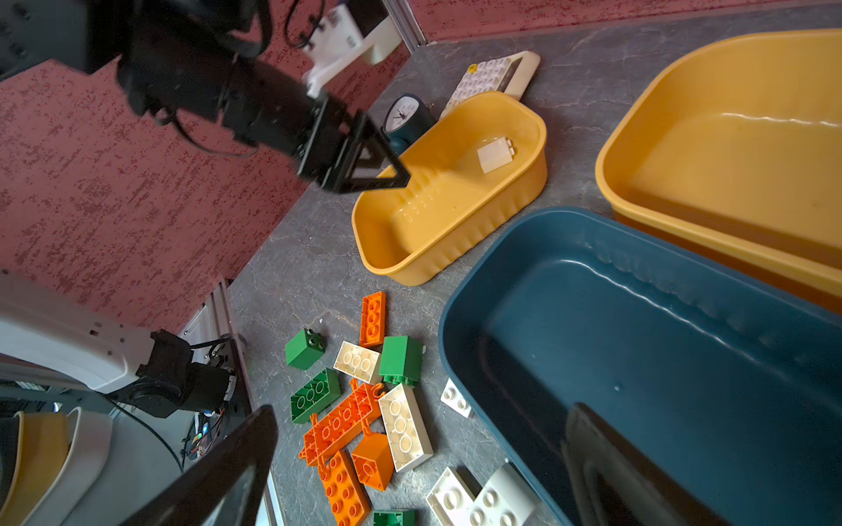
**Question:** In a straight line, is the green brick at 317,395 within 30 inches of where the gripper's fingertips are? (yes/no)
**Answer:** yes

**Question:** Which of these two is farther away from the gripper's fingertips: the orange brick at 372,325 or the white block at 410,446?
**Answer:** the orange brick

